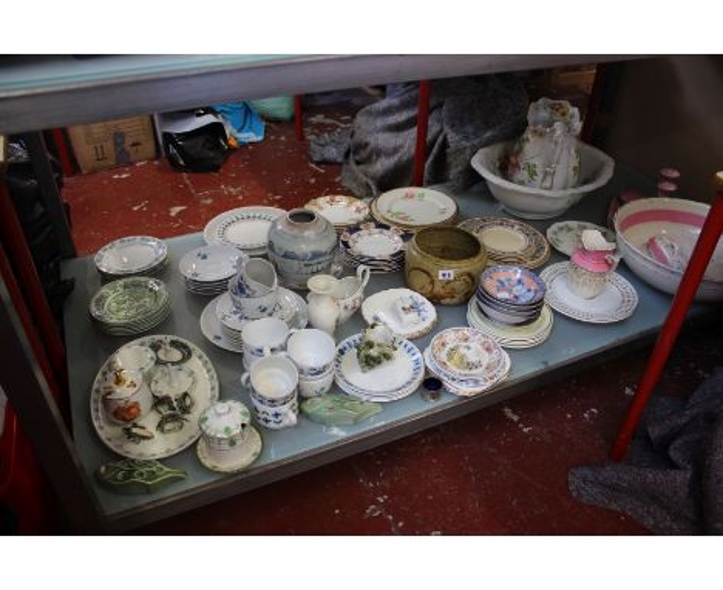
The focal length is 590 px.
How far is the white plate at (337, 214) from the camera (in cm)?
175.1
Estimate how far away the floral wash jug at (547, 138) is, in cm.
170.1
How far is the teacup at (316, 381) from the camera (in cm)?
121.1
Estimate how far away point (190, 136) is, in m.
2.559
